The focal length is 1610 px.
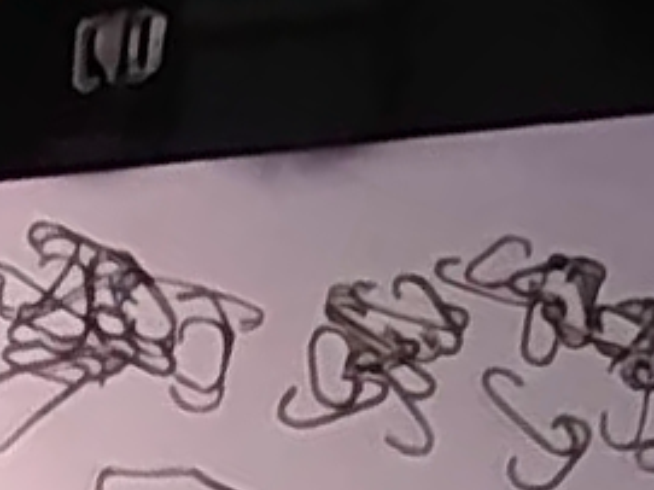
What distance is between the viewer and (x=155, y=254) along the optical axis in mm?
519

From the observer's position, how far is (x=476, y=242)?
0.551m

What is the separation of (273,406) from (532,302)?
102mm

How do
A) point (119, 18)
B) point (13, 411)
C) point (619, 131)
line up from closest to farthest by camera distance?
point (13, 411)
point (119, 18)
point (619, 131)

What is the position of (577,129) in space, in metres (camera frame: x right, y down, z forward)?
(0.095, -0.044, 0.618)

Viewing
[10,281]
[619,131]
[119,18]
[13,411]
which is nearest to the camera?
[13,411]

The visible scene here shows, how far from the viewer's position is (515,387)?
0.499m

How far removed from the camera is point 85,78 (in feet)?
1.861

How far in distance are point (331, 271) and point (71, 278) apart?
0.084m

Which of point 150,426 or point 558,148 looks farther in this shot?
point 558,148

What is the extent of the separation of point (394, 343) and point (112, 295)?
3.55 inches

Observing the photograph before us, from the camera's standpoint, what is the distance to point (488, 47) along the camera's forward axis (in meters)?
1.026

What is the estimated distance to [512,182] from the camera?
58.3cm

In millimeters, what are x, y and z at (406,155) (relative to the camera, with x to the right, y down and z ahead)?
(29, -32, 585)

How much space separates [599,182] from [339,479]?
7.36 inches

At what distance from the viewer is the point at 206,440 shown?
464 millimetres

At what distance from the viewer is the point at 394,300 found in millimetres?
524

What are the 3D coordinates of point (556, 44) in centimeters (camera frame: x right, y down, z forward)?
(13.9, -12.2, 99.2)

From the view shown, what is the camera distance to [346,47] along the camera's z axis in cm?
119.2

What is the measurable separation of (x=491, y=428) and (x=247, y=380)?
7.5cm

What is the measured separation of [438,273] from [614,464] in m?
0.090

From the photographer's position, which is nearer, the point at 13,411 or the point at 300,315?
the point at 13,411

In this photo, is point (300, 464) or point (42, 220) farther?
point (42, 220)
